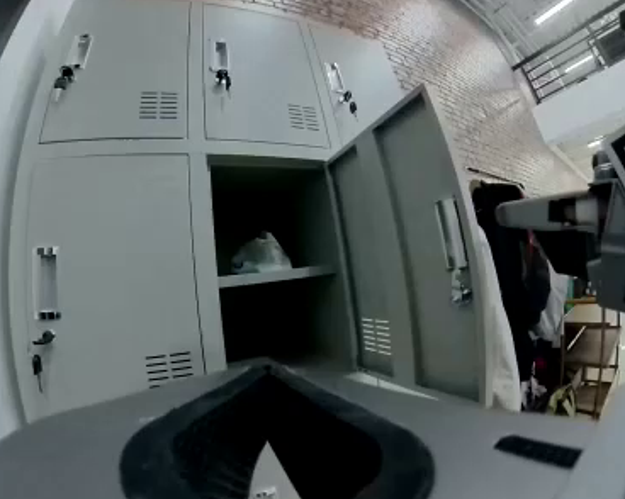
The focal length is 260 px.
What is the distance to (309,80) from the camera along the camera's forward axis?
1.754 feet

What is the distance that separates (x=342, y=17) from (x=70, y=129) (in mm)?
1795

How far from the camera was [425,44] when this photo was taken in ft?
6.131

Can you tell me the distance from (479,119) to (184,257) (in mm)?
2688

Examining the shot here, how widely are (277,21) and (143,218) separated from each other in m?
0.610

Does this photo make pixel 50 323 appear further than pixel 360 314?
No

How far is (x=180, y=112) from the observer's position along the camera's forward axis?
37.6 cm

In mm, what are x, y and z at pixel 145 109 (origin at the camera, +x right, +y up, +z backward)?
(-276, 244, -345)

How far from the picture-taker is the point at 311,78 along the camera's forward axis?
21.19 inches

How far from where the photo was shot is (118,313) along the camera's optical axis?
28.6 centimetres

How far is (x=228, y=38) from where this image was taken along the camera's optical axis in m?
0.450

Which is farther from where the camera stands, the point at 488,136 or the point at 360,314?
the point at 488,136

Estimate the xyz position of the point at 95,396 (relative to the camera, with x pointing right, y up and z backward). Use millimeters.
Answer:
(-291, -210, -248)

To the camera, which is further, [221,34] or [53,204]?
[221,34]

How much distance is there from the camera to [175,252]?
34.1cm

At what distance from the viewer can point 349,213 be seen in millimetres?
478

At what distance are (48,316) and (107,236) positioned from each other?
0.146 m

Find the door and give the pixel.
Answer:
(423, 245)
